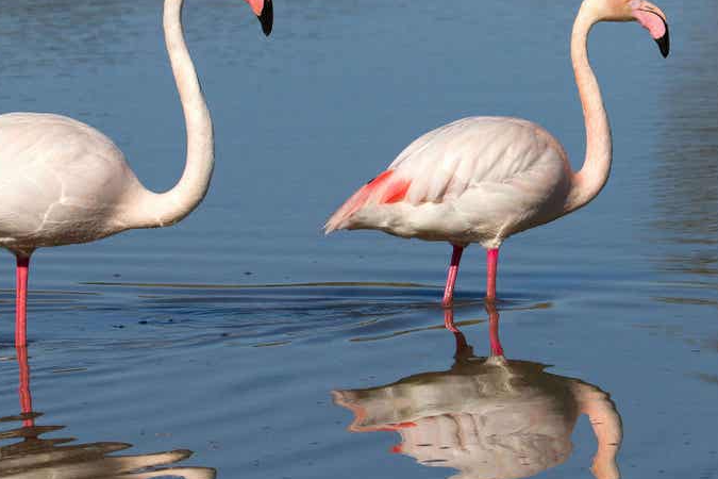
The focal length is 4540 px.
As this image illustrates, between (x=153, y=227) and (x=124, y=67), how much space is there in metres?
11.3

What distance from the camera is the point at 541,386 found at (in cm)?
1590

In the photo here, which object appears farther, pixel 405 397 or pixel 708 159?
pixel 708 159

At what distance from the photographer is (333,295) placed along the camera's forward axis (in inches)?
735

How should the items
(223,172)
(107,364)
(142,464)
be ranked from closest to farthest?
(142,464), (107,364), (223,172)

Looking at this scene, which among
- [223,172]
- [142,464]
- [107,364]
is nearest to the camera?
[142,464]

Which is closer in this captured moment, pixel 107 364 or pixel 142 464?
pixel 142 464

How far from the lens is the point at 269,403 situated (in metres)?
15.5

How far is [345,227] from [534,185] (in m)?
0.78

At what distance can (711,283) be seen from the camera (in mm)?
18698

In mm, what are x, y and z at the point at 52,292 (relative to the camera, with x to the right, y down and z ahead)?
(-1291, 222, 19177)

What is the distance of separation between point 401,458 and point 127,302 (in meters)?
4.76

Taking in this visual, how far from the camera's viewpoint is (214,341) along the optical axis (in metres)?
17.3

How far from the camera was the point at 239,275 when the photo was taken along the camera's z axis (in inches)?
763

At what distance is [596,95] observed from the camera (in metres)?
19.6

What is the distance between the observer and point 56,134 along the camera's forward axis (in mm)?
17006

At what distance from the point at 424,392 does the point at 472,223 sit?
2.50 m

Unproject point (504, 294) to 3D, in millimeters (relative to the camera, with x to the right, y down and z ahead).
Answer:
(607, 228, 18914)

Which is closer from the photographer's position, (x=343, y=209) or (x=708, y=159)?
(x=343, y=209)

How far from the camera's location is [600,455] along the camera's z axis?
14010 millimetres

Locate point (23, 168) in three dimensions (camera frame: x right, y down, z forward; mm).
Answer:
(-1236, -261, 16788)

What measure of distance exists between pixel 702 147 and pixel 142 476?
10.9 metres

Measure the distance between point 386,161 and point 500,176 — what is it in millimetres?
5324
